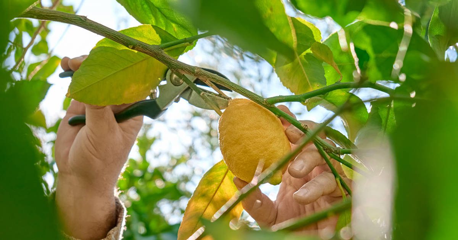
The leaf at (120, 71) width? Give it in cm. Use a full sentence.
The estimated width of the leaf at (120, 71) is 6.4cm.

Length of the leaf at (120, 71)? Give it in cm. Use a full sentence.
The real-world length of the leaf at (120, 71) comes to approximately 11.1cm.

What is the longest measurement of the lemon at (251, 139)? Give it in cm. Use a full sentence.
Judging from the image, the lemon at (251, 139) is about 7.9cm long.

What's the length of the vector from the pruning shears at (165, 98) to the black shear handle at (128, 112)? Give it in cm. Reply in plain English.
Straight-line distance, the pruning shears at (165, 98) to the black shear handle at (128, 112): 14.0cm.

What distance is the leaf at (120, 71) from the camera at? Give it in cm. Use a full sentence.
Judging by eye, the leaf at (120, 71) is 58.7cm from the camera.

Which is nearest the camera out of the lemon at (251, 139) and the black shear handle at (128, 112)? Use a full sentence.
The nearer to the camera, of the lemon at (251, 139) and the black shear handle at (128, 112), is the lemon.

